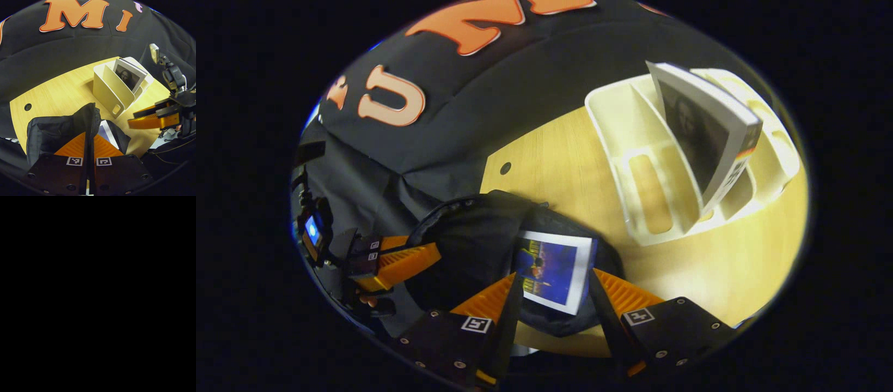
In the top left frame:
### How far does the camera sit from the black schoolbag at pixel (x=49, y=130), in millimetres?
311 millimetres

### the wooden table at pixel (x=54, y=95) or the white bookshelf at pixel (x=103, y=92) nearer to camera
the white bookshelf

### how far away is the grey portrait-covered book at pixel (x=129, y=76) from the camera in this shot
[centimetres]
39.7 centimetres

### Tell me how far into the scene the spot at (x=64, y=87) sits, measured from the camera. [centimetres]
54.9 centimetres

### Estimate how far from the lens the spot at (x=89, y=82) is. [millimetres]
601 millimetres

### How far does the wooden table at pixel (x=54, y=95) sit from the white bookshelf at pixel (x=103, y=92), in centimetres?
30.9 centimetres

